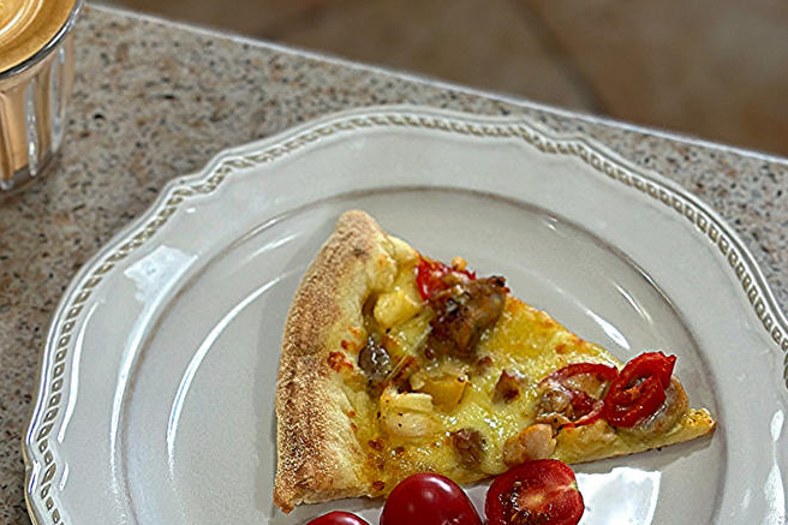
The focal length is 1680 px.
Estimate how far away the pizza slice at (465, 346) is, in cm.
84.7
